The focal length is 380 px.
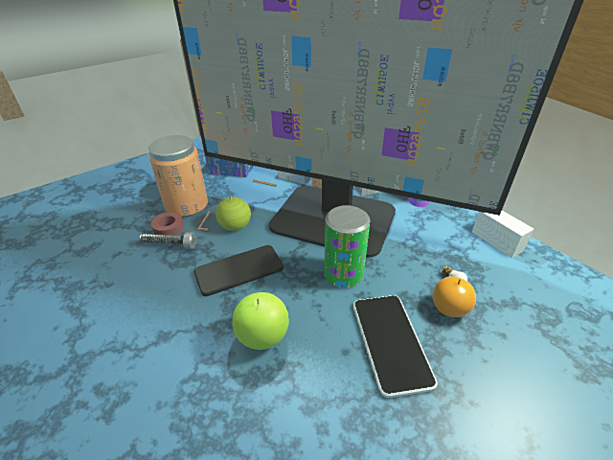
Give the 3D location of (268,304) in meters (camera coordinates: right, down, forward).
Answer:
(-0.050, 0.098, 0.498)

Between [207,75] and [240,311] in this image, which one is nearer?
[240,311]

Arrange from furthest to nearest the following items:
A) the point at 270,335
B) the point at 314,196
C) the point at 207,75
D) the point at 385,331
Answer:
the point at 314,196
the point at 207,75
the point at 385,331
the point at 270,335

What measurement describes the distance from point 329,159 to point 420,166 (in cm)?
15.6

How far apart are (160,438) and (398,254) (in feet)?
1.485

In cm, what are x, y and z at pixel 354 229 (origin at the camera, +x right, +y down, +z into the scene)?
(6.8, -0.1, 53.4)

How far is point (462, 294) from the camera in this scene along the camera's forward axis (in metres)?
0.530

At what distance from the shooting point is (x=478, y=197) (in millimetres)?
603

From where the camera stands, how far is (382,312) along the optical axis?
56.1 centimetres

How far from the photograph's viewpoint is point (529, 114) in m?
0.505

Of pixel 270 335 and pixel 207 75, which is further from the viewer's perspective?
pixel 207 75

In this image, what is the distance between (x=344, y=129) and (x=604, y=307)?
0.485 m

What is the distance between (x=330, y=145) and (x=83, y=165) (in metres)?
2.384

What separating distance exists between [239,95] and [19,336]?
503 mm

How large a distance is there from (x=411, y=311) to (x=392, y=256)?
0.403 ft

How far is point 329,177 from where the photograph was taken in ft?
2.265

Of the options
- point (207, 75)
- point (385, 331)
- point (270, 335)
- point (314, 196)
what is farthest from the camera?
point (314, 196)

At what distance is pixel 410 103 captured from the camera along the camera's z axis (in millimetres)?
555

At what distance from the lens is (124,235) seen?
0.721 m

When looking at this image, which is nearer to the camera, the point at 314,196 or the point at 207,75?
the point at 207,75

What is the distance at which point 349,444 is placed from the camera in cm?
42.8

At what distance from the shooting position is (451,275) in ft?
1.993

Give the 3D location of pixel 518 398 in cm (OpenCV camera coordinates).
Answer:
(26.3, 20.8, 46.7)
